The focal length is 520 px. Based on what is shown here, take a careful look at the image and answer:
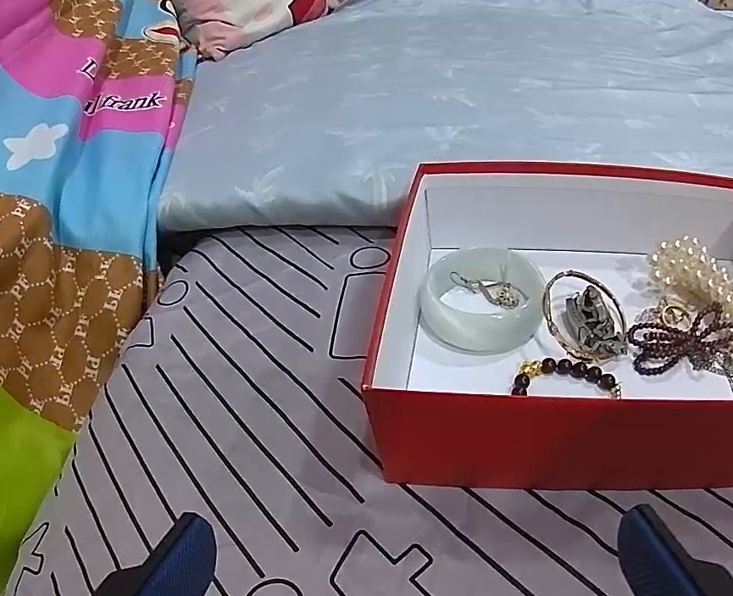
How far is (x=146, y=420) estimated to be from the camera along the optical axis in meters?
0.267

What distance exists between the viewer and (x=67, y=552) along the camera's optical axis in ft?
0.681

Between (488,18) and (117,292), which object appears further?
(488,18)

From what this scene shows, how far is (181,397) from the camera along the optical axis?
27.8cm

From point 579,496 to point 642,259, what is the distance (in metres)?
0.184

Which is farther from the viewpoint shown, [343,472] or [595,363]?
[595,363]

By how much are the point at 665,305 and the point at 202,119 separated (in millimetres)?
475

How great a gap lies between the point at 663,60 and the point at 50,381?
766 mm

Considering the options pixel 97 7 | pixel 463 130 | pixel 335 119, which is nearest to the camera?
pixel 463 130

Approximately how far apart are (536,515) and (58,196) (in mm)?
425

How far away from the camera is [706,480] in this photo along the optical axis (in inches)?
7.14

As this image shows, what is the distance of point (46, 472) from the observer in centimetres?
28.7

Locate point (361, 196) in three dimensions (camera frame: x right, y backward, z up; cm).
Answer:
(-0.4, -35.2, 7.0)

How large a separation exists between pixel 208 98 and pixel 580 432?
56.3 cm

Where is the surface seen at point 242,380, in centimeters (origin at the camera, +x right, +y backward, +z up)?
(-6.9, -28.1, -4.4)

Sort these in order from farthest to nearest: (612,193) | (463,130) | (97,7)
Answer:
1. (97,7)
2. (463,130)
3. (612,193)

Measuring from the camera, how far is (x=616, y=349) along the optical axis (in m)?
0.250

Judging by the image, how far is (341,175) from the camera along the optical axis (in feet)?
1.213

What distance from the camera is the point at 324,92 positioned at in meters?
0.517

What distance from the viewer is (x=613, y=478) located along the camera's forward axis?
0.628 ft

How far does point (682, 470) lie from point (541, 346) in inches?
4.19

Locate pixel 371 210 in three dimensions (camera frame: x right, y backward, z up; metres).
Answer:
(0.003, -0.352, 0.060)

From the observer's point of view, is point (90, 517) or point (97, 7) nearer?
point (90, 517)
